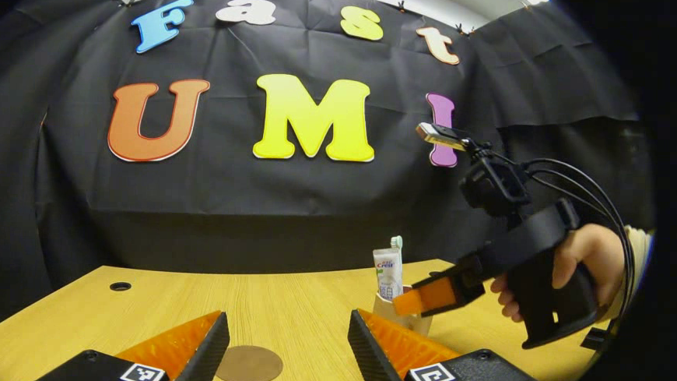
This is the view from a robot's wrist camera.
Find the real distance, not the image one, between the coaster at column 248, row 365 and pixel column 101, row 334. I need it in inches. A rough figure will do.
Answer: 9 inches
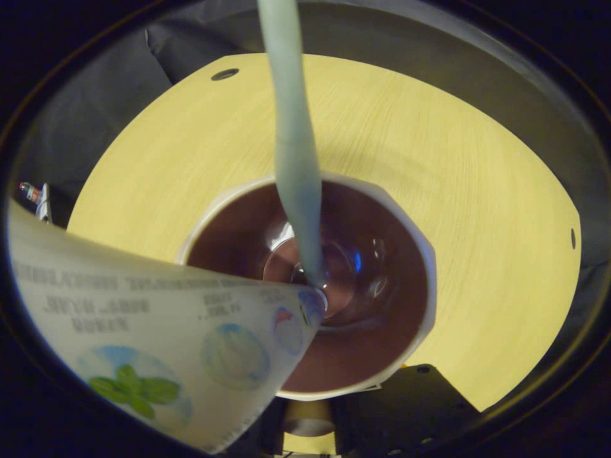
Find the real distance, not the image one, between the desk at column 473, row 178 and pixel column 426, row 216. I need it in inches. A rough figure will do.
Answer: 5 inches
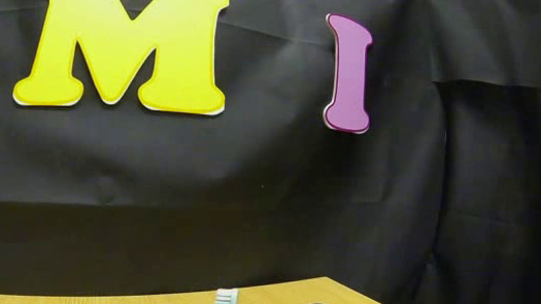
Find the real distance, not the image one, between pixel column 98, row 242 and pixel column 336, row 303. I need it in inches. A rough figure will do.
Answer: 17 inches
